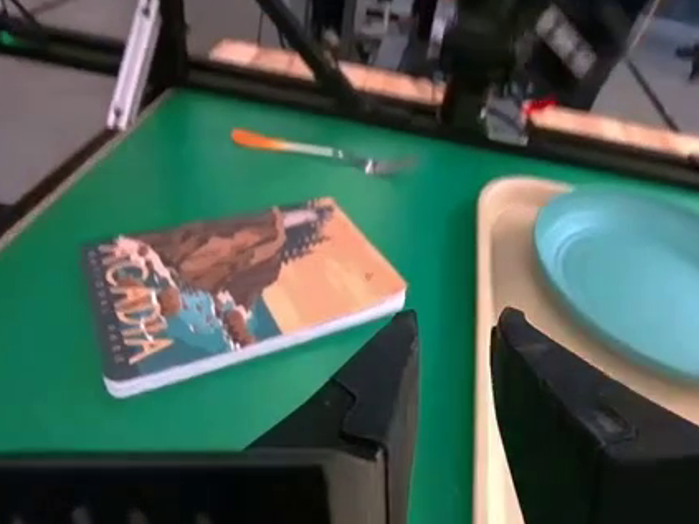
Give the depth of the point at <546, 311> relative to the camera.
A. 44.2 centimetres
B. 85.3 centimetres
A
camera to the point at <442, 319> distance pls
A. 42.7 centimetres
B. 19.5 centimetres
A
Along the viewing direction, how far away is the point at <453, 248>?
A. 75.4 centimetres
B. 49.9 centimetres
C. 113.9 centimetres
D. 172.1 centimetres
B
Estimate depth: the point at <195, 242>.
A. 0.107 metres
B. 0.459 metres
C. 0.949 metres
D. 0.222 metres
B
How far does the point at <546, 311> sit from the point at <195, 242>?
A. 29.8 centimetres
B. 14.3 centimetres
A
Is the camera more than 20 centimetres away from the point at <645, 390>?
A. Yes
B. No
A
